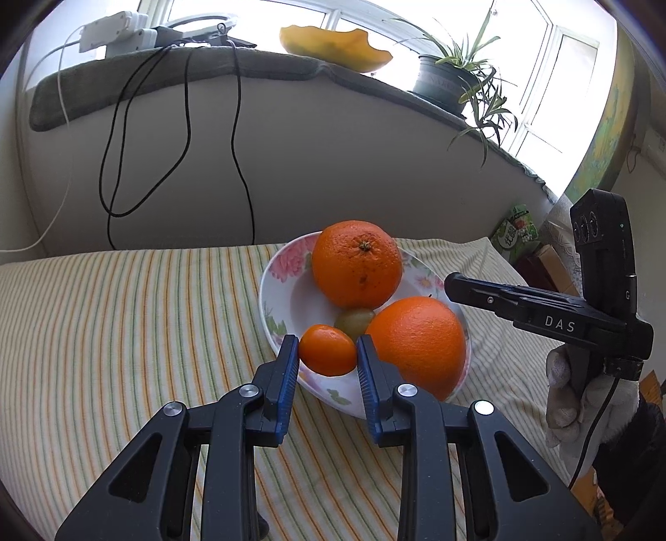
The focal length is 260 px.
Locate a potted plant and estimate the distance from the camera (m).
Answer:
(451,81), 0.353 m

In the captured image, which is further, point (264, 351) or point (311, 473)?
point (264, 351)

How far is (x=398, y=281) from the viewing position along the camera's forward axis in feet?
0.637

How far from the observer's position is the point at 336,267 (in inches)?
7.02

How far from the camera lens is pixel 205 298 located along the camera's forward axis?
186 mm

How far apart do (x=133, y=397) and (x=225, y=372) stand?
0.226 ft

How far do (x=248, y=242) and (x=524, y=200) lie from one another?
34.41 inches

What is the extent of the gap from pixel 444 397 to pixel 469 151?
1.724 ft

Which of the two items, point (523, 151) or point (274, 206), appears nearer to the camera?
point (274, 206)

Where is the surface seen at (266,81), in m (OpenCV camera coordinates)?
(-0.077, -0.243, 0.243)

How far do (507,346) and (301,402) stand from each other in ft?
0.817

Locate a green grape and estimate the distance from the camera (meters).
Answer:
[354,321], 0.176 meters

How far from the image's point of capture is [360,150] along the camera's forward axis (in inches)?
14.51

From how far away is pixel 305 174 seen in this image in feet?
1.208

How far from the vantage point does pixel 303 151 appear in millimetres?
338

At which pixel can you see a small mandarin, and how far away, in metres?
(328, 351), 0.108 metres

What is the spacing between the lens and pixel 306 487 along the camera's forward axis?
0.113 metres

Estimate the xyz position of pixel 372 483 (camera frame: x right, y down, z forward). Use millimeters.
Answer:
(28, 130, 121)

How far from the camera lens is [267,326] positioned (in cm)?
14.9

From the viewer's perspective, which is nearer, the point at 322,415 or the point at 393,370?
the point at 393,370
